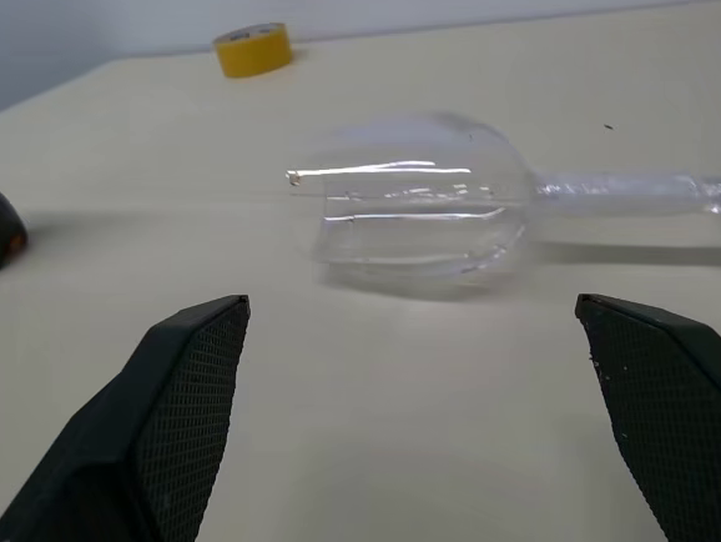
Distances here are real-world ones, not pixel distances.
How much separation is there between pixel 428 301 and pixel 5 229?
26.6cm

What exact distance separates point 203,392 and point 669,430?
71 millimetres

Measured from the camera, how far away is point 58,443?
5.9 centimetres

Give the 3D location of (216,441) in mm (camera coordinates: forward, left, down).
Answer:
(82, 24, 28)

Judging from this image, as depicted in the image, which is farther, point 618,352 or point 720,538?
point 618,352

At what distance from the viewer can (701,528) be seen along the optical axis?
66 mm

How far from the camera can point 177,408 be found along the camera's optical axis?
0.220ft

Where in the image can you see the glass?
[407, 200]

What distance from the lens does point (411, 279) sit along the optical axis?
0.222m

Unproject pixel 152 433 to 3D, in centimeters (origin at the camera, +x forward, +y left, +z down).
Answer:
(6.1, 2.6, 2.0)

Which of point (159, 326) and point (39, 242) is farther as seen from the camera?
point (39, 242)

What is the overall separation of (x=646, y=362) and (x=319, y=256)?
185 mm

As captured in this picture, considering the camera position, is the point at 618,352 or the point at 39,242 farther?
the point at 39,242

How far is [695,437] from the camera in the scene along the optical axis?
67 mm

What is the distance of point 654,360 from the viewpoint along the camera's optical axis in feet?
0.251

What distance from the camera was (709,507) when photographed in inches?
2.54

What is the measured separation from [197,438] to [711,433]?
0.071 m

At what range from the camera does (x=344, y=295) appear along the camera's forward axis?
0.733 feet
